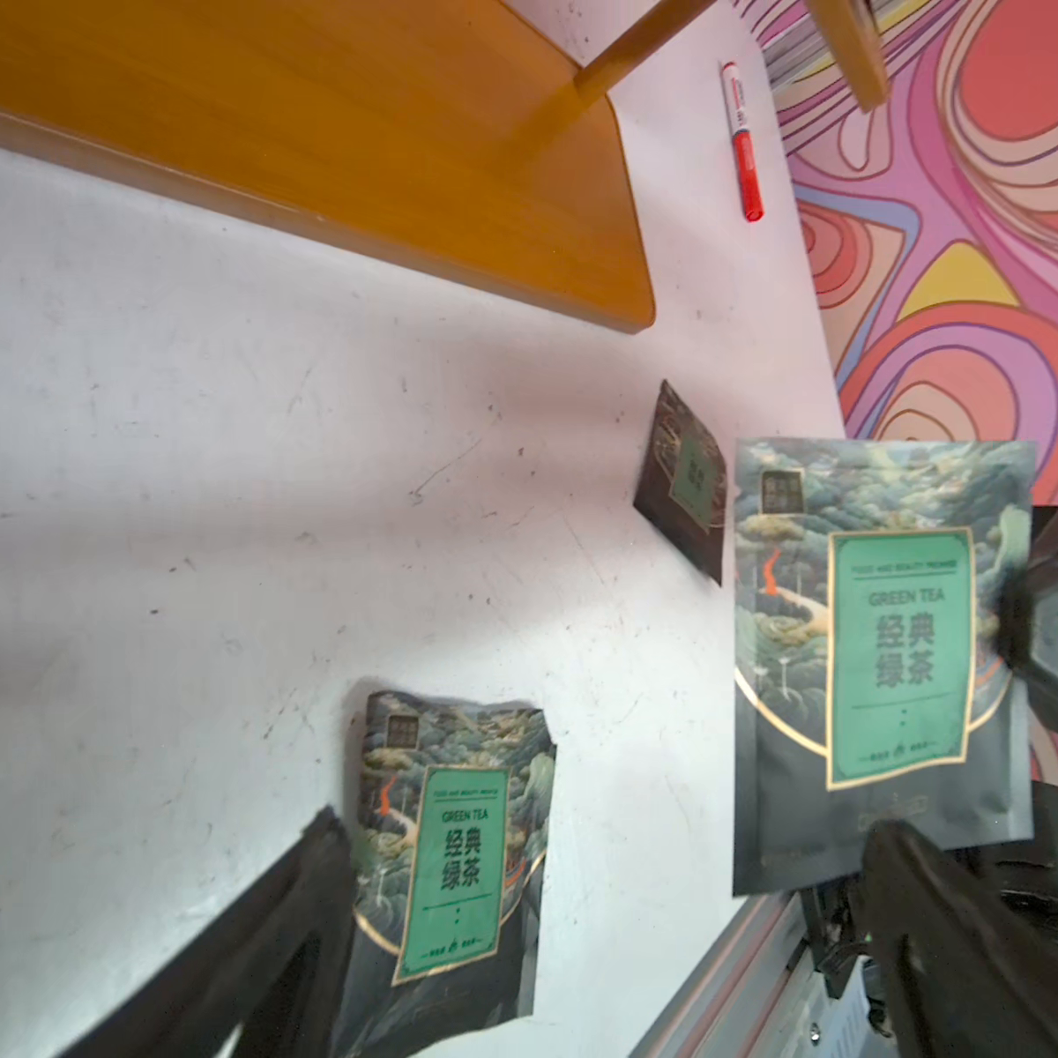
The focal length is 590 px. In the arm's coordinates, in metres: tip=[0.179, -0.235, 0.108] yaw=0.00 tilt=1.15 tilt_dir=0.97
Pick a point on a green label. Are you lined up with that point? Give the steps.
Green label: pixel (901, 578)
Where the gripper would land if lowered straight down: (310, 826)
Offset right in the image ~ 0.049 m
Offset up in the image ~ 0.048 m
Image right, in the arm's axes = (cos(yaw), sin(yaw)) = (cos(0.00), sin(0.00)) = (1.000, 0.000)
Image up, in the arm's axes = (-sin(yaw), cos(yaw)) = (0.000, 1.000)
Move = offset right * image right + offset up * image up = 0.049 * (1.000, 0.000) + 0.048 * (0.000, 1.000) = (0.049, 0.048) m
Target = tip + move = (0.179, -0.235) + (0.049, 0.048) = (0.228, -0.187) m
Length of the move = sqrt(0.049**2 + 0.048**2) = 0.069 m
Lined up (within 0.02 m)? 0.069 >= 0.02, so no
